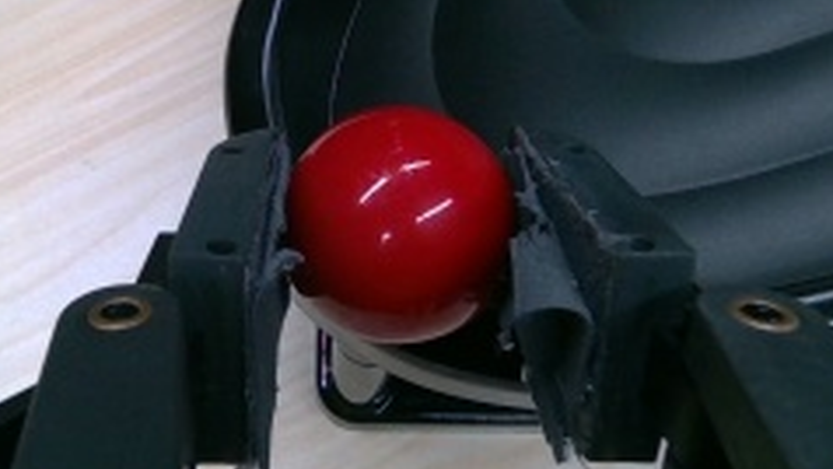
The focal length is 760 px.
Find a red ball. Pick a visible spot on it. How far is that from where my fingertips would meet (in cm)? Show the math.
Where the fingertips would meet: at (395, 204), depth ≈ 11.4 cm
Red ball: at (400, 218), depth ≈ 9.0 cm
Ahead = object depth - fingertip depth = 9.0 - 11.4 = -2.4 cm
Right of the fingertips ≈ -0.1 cm
Down from the fingertips ≈ 0.0 cm
Distance = √(ahead² + right² + down²) = √((-2.4)² + (-0.1)² + 0.0²) = 2.4 cm
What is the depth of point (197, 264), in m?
0.073
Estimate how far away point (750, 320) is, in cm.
6.8
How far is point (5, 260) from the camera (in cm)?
24.6
